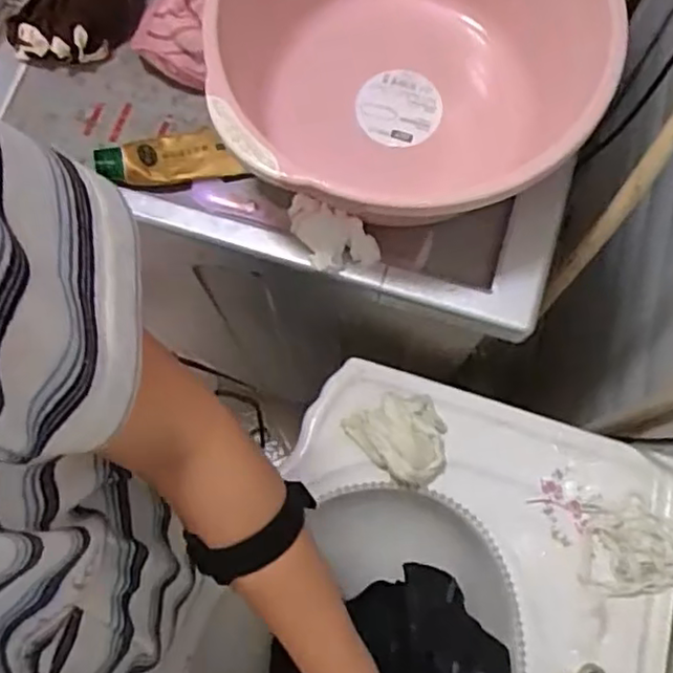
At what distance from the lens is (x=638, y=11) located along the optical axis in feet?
4.007

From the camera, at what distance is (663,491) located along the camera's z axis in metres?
0.677

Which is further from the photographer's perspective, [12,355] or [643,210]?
[643,210]

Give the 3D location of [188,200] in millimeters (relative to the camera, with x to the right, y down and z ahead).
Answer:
(-134, -123, 610)

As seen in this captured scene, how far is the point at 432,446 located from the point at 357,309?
0.477 feet

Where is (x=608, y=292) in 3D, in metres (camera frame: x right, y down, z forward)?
(0.414, -0.068, 1.065)

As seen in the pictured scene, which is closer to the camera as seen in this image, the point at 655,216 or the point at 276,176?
the point at 276,176

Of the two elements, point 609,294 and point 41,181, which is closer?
point 41,181

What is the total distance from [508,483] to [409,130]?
35.0 cm

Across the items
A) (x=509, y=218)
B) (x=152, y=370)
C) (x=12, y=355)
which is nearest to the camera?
(x=12, y=355)

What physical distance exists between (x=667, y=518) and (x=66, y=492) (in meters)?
0.557

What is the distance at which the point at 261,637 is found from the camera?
2.189 ft

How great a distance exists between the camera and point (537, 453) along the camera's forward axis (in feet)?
2.248

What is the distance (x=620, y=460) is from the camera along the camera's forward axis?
2.249ft

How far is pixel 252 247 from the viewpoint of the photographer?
23.59 inches

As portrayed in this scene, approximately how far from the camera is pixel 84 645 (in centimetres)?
43.2

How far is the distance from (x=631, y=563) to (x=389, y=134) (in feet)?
1.462

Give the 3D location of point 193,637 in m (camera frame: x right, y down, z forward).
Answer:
(-0.133, 0.277, 0.649)

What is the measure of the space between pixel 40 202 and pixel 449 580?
0.606 m

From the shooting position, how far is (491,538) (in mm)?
672

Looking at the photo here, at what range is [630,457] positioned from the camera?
2.247ft

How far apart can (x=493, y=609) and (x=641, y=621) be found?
0.429 ft

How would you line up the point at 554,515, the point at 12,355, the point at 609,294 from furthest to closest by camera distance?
the point at 609,294
the point at 554,515
the point at 12,355
